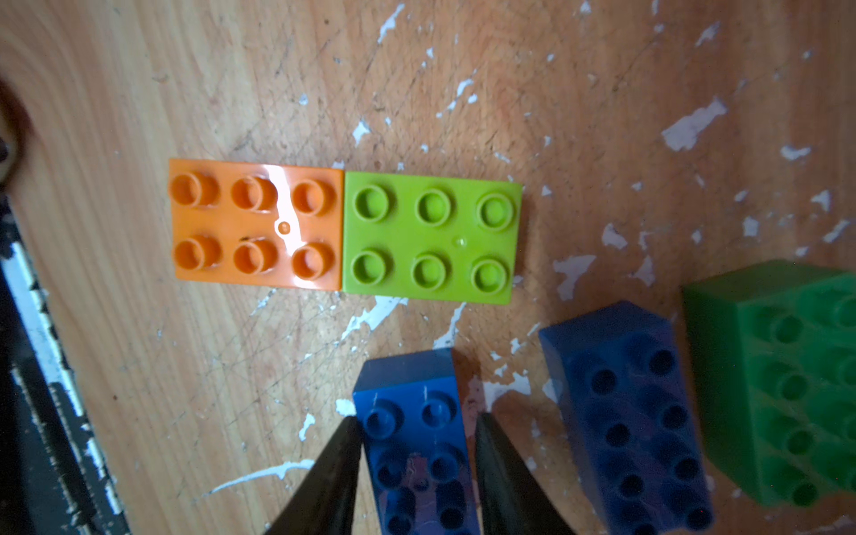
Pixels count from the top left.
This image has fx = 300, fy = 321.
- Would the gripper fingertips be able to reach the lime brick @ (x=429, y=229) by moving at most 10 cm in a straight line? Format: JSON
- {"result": true}
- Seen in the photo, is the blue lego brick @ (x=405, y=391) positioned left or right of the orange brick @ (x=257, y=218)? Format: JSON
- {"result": "right"}
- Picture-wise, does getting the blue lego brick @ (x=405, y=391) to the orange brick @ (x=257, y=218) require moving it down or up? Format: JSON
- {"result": "up"}
